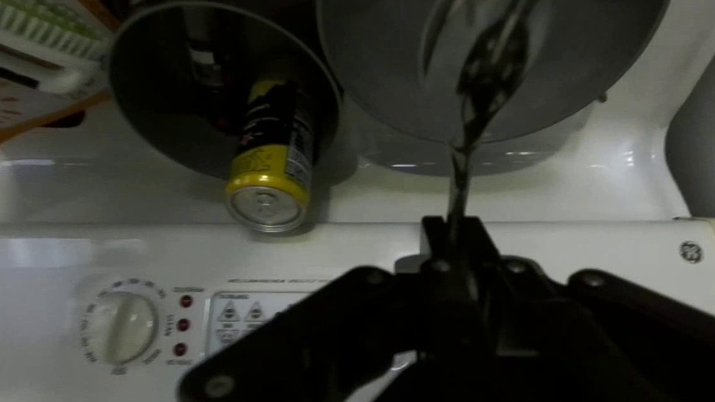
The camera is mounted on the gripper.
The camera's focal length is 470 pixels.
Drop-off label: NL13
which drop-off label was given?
NL13

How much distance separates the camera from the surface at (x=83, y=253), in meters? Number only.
0.393

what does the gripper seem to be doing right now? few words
Holding a spoon over a grey container

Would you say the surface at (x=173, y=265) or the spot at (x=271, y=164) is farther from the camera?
surface at (x=173, y=265)

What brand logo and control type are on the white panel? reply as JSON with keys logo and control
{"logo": "GE", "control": "rotary knob"}

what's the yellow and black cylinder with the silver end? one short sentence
It's a drink can lying in a dark round pot.

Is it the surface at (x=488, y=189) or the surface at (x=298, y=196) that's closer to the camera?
surface at (x=298, y=196)

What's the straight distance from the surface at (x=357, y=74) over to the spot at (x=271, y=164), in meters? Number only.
0.090

